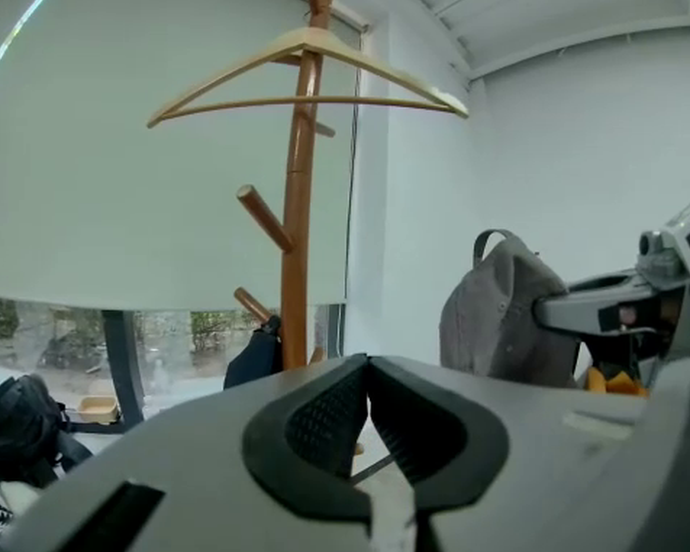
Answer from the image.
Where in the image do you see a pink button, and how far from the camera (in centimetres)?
Not in frame.
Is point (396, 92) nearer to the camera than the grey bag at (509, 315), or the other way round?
The grey bag at (509, 315).
